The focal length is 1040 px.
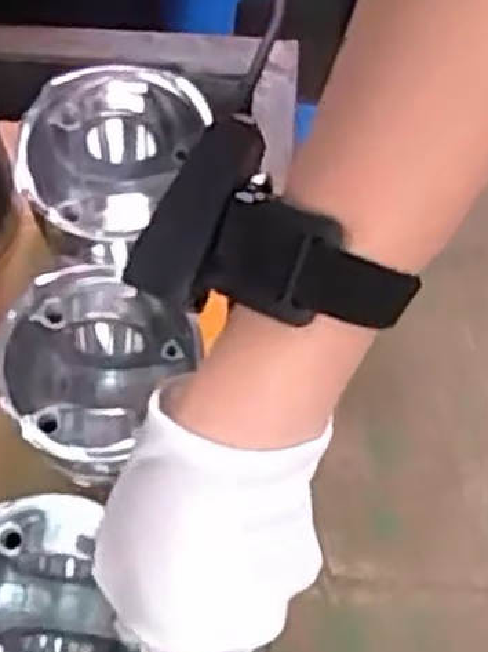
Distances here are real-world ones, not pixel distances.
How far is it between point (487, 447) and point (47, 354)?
0.836m

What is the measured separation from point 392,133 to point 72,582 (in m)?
0.277

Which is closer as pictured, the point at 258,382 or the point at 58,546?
the point at 258,382

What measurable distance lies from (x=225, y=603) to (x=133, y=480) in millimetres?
57

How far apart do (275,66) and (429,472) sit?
0.737 m

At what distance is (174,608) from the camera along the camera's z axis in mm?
372

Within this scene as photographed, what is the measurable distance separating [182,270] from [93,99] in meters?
0.183

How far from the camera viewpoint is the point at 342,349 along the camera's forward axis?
13.49 inches

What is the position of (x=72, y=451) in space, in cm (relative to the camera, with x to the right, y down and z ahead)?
(-7.7, 5.6, 46.2)

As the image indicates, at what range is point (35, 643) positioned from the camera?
0.462m

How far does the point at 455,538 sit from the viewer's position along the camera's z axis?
3.948 ft

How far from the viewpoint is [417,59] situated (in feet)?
0.979

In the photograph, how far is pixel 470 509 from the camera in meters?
1.218

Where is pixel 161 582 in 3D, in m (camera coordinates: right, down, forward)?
(-0.029, 0.092, 0.371)

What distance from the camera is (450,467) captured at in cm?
122.6

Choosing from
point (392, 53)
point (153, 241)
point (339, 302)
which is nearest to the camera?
point (392, 53)

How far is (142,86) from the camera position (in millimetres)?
513

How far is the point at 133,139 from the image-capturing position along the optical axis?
529mm

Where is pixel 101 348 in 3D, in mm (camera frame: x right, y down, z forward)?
(-69, 11, 503)

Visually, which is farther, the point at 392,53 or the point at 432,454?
the point at 432,454

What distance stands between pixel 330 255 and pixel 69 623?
0.249 m

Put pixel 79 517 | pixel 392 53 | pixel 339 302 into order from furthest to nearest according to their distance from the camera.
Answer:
pixel 79 517 > pixel 339 302 > pixel 392 53
